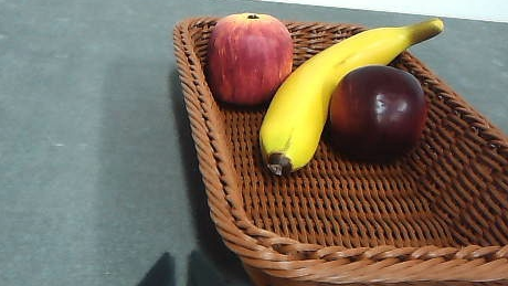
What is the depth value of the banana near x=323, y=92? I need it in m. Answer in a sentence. Looking through the camera, the banana near x=323, y=92 is about 0.364 m away.
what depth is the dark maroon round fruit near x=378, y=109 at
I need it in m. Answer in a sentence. In this image, the depth of the dark maroon round fruit near x=378, y=109 is roughly 0.332 m.
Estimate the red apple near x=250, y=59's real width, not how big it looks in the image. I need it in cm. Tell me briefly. Edge to edge, the red apple near x=250, y=59 spans 6.5 cm.
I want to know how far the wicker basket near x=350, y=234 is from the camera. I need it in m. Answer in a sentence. From the lens, the wicker basket near x=350, y=234 is about 0.301 m away.
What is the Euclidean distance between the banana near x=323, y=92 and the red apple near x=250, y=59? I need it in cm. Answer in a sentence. The vector from the banana near x=323, y=92 to the red apple near x=250, y=59 has a length of 5.9 cm.
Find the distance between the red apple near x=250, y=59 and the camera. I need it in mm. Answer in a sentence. In this image, the depth of the red apple near x=250, y=59 is roughly 376 mm.
